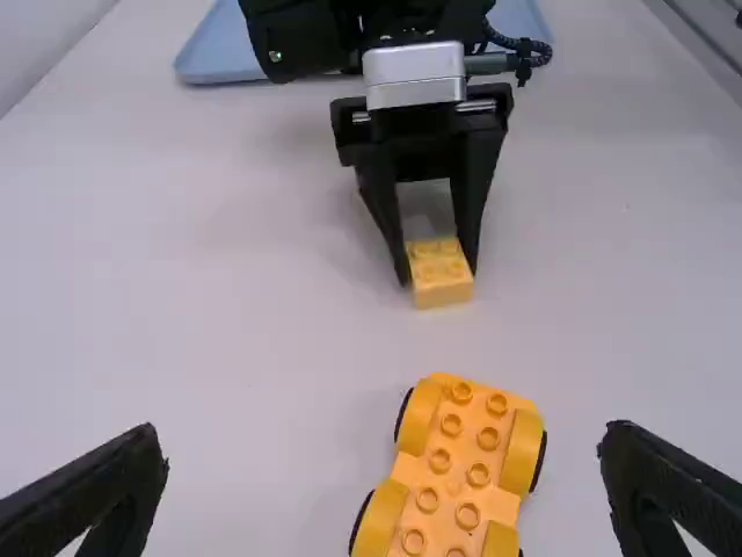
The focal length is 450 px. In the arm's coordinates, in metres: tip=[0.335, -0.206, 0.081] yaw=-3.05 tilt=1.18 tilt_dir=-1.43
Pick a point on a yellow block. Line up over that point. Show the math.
Yellow block: at (438, 266)
Where the gripper would land: (417, 544)
Error right in the picture ≈ 0.019 m
Error up in the picture ≈ 0.140 m
Picture right, in the arm's axes = (cos(yaw), sin(yaw)) = (cos(-3.05), sin(-3.05)) = (-0.996, -0.091)
Picture up, in the arm's axes = (-sin(yaw), cos(yaw)) = (0.091, -0.996)
Move = error right · picture right + error up · picture up = 0.019 · (-0.996, -0.091) + 0.140 · (0.091, -0.996) = (-0.006, -0.141) m
Target = tip + move = (0.335, -0.206) + (-0.006, -0.141) = (0.329, -0.347) m
Distance to move = √((-0.006)² + (-0.141)²) = 0.141 m
Lined up before the move (within 0.02 m)? 0.141 ≥ 0.02, so no
